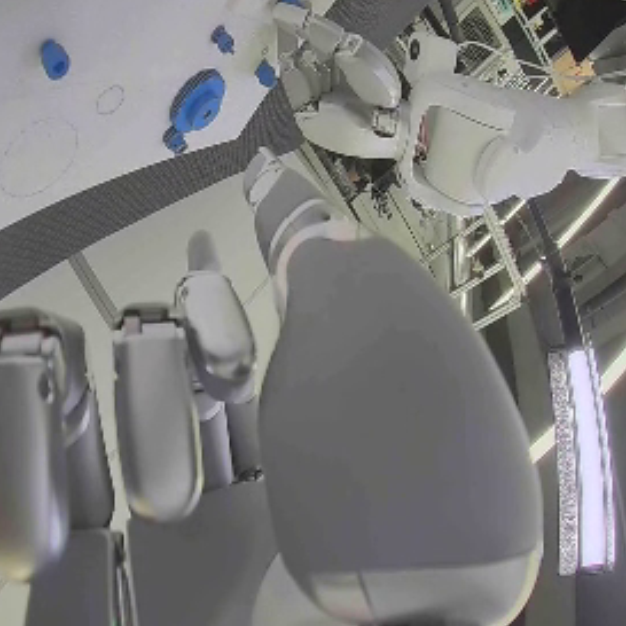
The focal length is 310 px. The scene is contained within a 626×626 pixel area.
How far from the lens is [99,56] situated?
137mm

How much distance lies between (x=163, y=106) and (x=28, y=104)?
0.134 meters

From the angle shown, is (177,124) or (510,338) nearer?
(177,124)

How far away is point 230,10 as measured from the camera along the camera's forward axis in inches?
7.59

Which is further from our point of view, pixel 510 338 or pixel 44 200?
pixel 510 338

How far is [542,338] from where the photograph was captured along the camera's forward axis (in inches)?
93.56

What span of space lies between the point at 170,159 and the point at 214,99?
10.1 cm

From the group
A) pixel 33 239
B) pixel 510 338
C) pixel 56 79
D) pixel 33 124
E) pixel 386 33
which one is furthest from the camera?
pixel 510 338

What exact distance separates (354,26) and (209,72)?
10.87 inches

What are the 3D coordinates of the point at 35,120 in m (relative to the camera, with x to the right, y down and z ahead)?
(-0.172, -0.096, 0.128)

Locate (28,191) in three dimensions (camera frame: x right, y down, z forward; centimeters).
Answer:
(-21.4, -7.3, 16.4)

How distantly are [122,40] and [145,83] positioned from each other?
0.052 meters

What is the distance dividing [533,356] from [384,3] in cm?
282.1

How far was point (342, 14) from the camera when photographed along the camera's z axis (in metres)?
0.339

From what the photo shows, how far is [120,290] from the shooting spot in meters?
0.986

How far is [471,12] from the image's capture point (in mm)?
2218

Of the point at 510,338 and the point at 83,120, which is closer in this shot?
the point at 83,120

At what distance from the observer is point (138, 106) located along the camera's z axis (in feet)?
0.682

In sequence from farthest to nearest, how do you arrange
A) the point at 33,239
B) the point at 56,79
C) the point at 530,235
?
the point at 530,235 > the point at 33,239 > the point at 56,79

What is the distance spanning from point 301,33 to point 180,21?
0.102 meters

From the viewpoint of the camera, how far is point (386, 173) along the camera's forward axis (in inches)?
70.13

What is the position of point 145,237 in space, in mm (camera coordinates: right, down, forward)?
(-652, -235, 1081)

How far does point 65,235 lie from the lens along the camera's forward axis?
25.2cm
